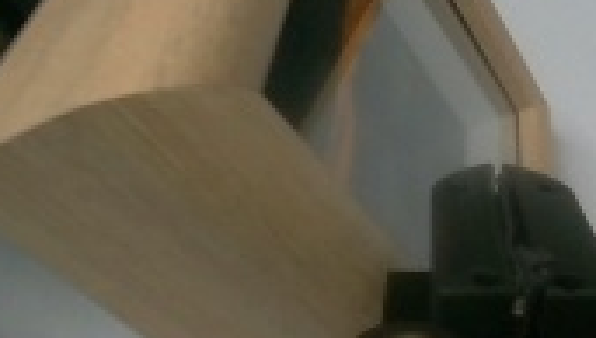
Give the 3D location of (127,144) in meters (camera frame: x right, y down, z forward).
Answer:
(-0.016, -0.002, 0.075)

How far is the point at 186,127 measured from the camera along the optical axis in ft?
0.247

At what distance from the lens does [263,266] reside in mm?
78

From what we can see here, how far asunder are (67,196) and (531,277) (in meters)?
0.049

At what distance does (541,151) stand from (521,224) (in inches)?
4.49

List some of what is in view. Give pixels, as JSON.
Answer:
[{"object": "glass", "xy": [399, 102]}]

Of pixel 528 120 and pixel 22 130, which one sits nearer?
pixel 22 130

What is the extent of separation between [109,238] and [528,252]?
4.4cm

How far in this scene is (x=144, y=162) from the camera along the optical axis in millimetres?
81

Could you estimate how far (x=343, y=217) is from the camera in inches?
3.12

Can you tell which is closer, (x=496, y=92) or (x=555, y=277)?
(x=555, y=277)

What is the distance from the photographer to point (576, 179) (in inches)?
8.16

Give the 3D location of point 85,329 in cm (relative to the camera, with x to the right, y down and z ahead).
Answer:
(-5.5, 4.3, 21.0)

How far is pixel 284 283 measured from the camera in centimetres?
8.0

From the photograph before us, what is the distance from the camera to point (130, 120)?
69 mm

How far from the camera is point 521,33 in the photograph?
0.855 feet
